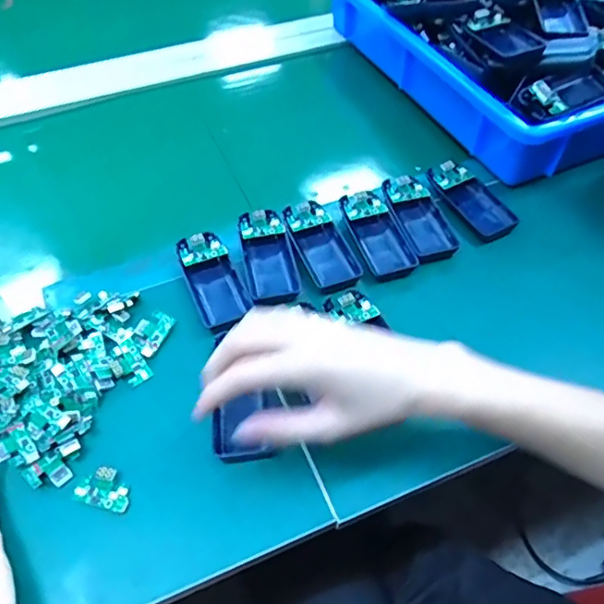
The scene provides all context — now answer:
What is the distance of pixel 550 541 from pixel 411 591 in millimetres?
761

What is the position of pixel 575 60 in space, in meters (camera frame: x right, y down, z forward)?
(0.260, -0.229, 0.521)

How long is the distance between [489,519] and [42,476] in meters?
0.983

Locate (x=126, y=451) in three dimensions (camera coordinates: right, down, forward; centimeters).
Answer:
(-13.0, 11.1, 40.6)

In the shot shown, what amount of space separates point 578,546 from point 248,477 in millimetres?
967

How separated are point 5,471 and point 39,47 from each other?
92.2 cm

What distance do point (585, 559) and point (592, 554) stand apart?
0.017 m

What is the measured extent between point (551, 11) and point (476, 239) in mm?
270

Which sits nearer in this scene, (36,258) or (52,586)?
(52,586)

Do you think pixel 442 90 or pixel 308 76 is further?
pixel 308 76

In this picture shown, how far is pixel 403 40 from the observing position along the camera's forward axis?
629 mm

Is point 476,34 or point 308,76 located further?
point 308,76

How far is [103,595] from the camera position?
13.79 inches

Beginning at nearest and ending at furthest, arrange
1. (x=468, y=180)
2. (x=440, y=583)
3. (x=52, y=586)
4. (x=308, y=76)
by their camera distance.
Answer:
1. (x=52, y=586)
2. (x=440, y=583)
3. (x=468, y=180)
4. (x=308, y=76)

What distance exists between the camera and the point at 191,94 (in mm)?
646

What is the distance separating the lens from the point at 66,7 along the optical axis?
978mm

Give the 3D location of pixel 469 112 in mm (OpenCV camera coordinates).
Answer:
(173, -195, 565)

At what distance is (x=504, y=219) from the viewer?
0.536 m

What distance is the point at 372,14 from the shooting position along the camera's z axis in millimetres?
674

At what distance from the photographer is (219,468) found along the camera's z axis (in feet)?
1.345

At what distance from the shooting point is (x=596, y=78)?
55.2 cm

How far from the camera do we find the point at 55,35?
101.5 cm

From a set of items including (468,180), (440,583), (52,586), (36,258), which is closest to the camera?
(52,586)
